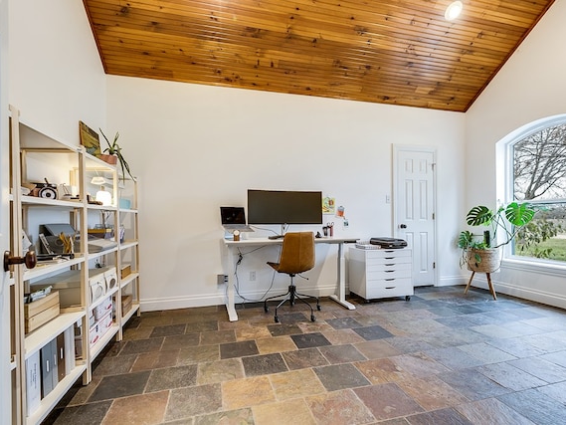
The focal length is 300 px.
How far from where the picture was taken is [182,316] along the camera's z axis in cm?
317

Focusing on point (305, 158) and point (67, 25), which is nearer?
point (67, 25)

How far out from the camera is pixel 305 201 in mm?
3532

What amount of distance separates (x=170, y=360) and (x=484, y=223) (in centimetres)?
409

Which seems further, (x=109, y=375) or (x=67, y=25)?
(x=67, y=25)

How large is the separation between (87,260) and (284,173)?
7.75 ft

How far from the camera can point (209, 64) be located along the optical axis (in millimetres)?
3322

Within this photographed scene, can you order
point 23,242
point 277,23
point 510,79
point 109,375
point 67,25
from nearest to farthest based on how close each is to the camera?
point 23,242 → point 109,375 → point 67,25 → point 277,23 → point 510,79

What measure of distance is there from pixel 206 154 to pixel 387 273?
260 cm

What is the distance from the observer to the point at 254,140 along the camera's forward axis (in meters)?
3.63

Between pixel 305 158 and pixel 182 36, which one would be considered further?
pixel 305 158

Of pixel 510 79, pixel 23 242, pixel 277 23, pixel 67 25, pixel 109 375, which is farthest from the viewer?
pixel 510 79

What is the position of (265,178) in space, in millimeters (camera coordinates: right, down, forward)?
(-216, -416, 3662)

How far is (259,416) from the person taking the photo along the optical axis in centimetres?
157

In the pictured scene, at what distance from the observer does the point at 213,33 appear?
120 inches

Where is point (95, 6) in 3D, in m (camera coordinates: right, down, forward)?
(-1.71, -1.89, 2.78)

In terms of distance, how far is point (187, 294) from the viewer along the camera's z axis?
3444 millimetres

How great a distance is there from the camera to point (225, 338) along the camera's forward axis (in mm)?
2572

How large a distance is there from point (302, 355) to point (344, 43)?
10.4 ft

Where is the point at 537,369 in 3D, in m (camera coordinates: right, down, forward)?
(1.74, 1.07, 1.96)

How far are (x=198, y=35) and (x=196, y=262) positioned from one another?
2.42 meters

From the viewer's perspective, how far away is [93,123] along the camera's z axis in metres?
2.99

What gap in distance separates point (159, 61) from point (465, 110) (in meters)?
4.27
